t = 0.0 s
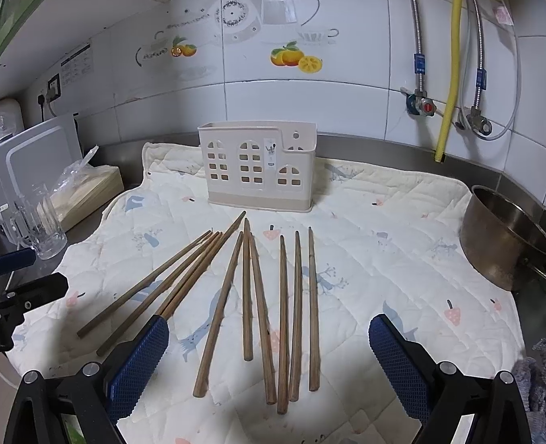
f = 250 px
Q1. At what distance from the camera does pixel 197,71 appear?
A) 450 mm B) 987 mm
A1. A

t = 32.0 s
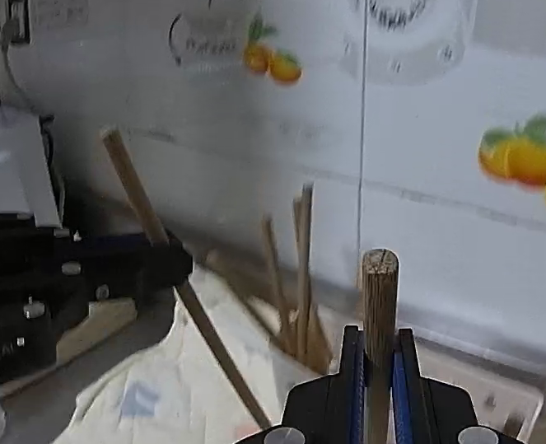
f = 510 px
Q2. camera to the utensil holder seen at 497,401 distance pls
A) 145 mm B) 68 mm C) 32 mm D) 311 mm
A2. D

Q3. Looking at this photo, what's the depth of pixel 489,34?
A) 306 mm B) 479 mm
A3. A

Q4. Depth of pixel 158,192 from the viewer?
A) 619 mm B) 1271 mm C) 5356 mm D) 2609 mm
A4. A

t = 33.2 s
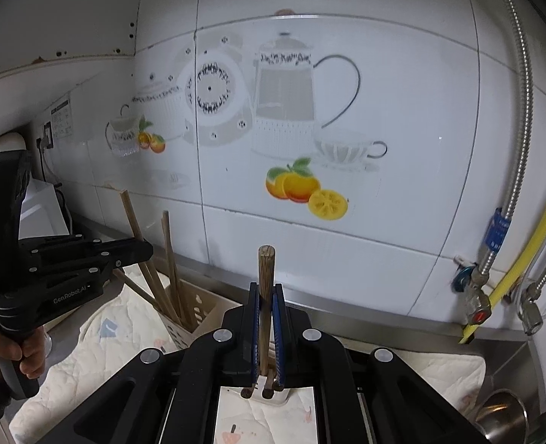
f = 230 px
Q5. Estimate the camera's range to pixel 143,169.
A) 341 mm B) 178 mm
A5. A

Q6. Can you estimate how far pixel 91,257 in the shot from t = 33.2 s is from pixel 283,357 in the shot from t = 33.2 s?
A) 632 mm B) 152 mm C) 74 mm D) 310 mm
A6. B

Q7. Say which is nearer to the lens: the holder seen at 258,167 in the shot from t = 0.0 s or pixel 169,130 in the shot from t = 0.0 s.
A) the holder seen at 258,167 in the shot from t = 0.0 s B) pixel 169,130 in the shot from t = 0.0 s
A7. A

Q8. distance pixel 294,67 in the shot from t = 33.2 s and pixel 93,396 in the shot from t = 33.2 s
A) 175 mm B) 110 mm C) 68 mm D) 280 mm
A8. D

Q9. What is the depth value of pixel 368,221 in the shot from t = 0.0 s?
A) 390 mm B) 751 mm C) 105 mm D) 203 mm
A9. A

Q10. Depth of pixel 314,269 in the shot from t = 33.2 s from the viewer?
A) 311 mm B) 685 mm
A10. A

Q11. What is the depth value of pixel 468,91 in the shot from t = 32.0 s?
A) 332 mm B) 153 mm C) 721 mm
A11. A

